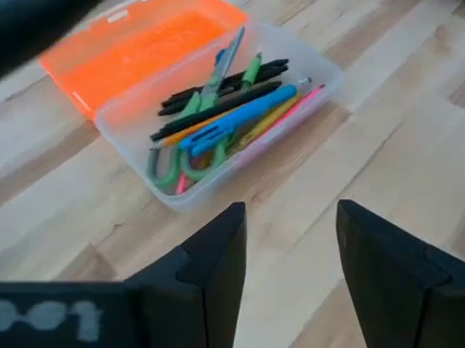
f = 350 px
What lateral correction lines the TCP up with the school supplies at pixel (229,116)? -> Estimate: 1.6 inches to the left.
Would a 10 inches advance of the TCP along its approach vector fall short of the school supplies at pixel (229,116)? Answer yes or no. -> no
